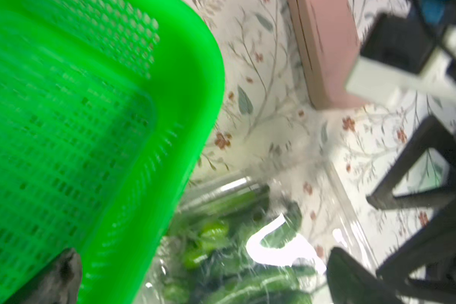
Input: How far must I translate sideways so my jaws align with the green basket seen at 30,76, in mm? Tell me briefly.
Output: 161 millimeters left, more or less.
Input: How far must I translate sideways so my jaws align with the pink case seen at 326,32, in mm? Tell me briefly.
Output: 151 millimeters right, more or less.
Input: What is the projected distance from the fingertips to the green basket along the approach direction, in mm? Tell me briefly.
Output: Looks like 169 millimeters.
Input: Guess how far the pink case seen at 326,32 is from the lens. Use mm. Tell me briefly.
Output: Looks like 304 millimeters.
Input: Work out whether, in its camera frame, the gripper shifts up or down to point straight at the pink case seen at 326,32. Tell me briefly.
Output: Should be up.
